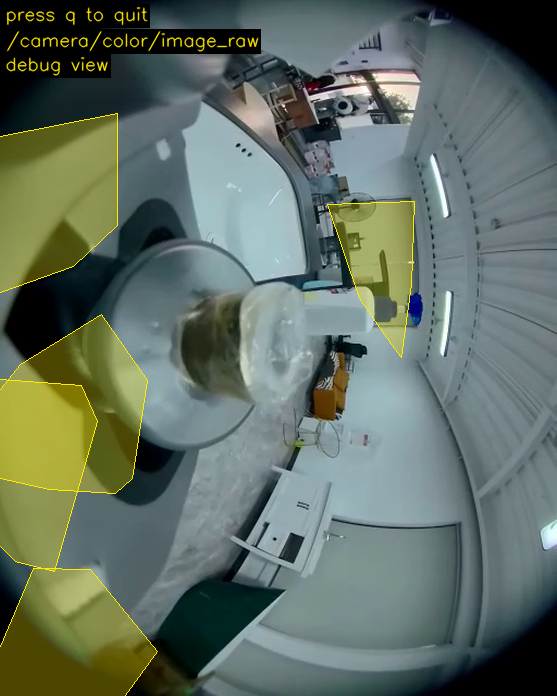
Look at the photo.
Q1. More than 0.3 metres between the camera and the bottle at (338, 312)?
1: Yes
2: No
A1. 2: No

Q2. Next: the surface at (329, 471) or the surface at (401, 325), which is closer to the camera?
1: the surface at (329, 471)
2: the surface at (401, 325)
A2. 1: the surface at (329, 471)

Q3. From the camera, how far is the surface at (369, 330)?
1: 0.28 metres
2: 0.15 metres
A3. 2: 0.15 metres

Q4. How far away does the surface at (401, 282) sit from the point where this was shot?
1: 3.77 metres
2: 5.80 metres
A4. 1: 3.77 metres

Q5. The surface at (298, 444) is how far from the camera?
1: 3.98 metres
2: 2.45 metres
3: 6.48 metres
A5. 2: 2.45 metres

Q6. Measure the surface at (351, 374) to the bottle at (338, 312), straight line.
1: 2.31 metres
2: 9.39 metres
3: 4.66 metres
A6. 3: 4.66 metres

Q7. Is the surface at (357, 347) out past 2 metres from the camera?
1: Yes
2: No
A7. 1: Yes

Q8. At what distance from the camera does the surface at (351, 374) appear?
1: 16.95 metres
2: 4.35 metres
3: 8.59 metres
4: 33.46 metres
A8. 2: 4.35 metres

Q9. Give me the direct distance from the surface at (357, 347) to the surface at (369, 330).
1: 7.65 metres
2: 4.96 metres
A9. 2: 4.96 metres

